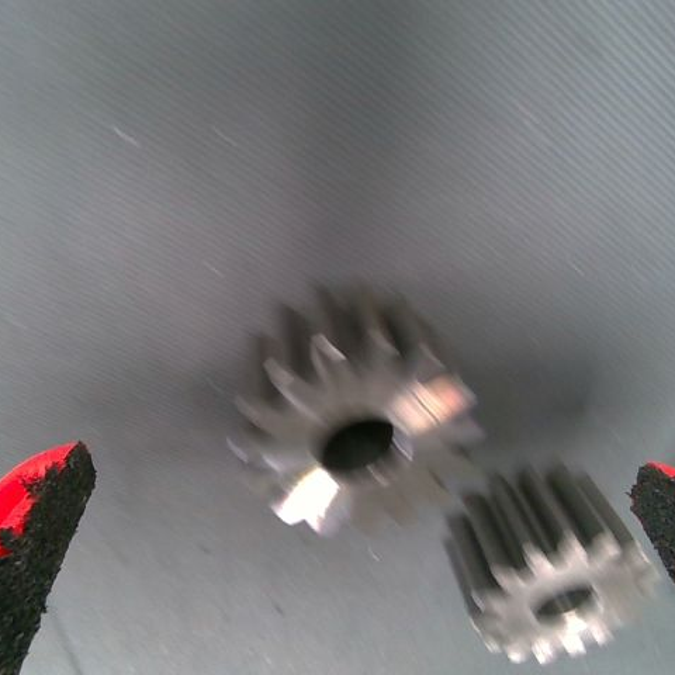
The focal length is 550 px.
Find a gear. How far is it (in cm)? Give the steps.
Position in the image: (553, 573)
Endpoints: (489, 490), (594, 642)
Apparent size = √((594 - 489)² + (642 - 490)²) = 185 px
True size ≈ 4.2 cm
Distance = focal length · true size / apparent size = 550 · 4.2 / 185 = 12.5 cm
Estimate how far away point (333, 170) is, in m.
0.093
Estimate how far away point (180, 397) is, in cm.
11.3
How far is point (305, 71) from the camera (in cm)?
8.5
